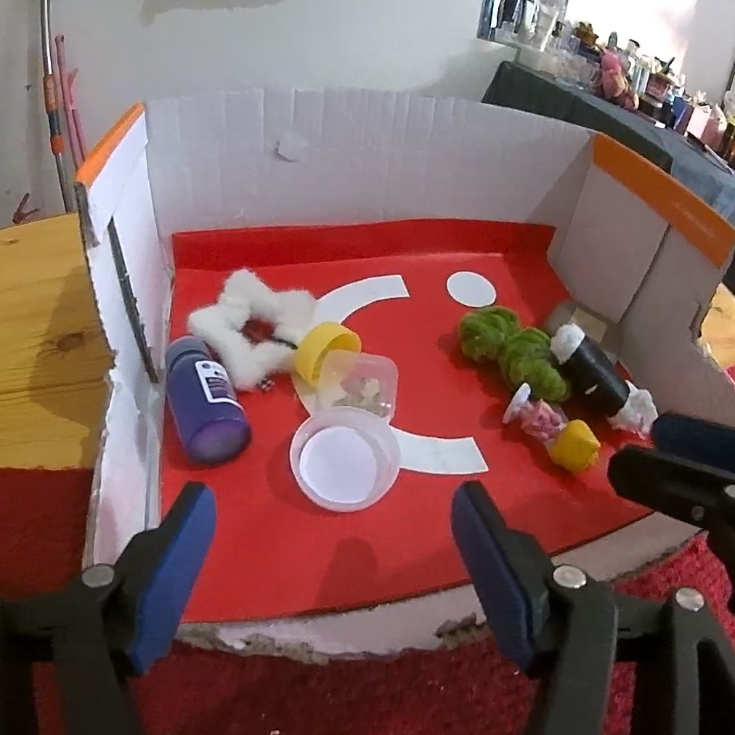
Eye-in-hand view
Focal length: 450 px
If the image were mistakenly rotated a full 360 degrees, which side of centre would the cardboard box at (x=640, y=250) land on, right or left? right
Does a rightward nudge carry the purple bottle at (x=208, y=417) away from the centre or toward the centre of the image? toward the centre
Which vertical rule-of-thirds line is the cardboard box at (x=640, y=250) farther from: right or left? left
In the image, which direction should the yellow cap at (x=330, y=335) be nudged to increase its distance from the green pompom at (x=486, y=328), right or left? left
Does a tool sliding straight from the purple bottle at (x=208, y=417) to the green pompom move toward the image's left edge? no
